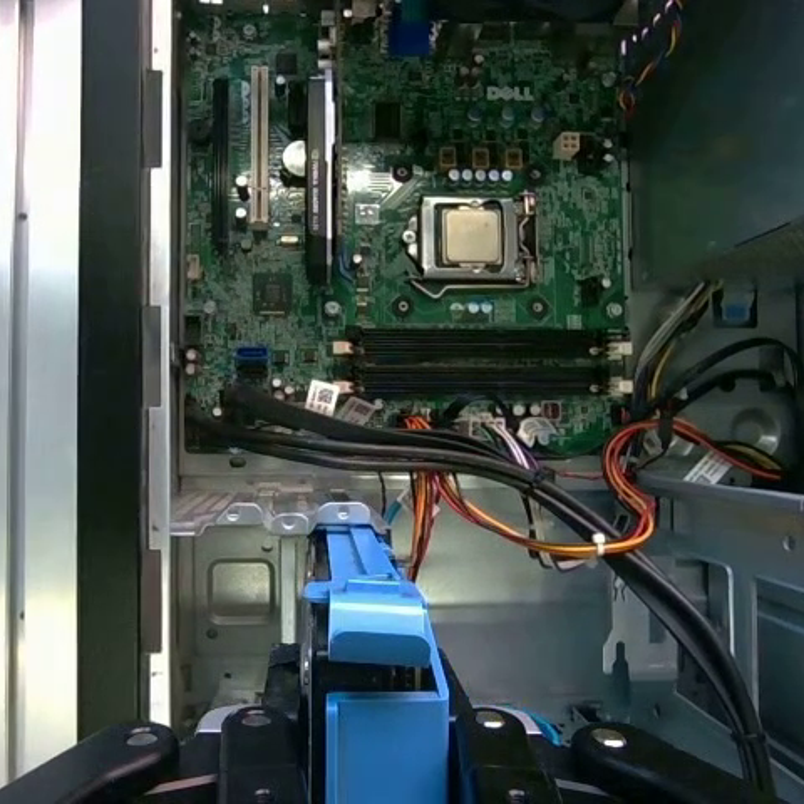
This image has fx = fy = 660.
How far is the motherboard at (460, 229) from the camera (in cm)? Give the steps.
True size: about 24.4 cm
Edges: (187, 226), (624, 231)
Size in the image = sqrt((624 - 187)^2 + (231 - 226)^2) = 437 px
Depth = focal length * true size / size in the image = 660 * 24.4 / 437 = 36.9 cm
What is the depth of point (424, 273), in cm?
36.2
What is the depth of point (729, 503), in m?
0.28
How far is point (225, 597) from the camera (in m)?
0.37
